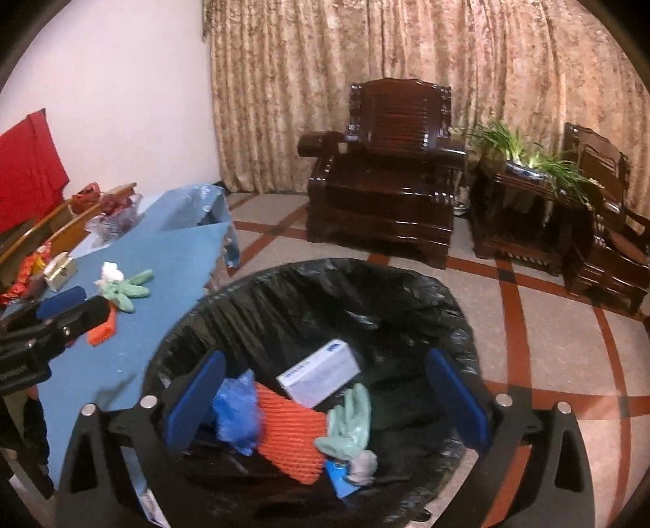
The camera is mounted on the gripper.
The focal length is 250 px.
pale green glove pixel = column 349, row 423
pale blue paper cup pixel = no pale blue paper cup visible
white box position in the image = column 320, row 372
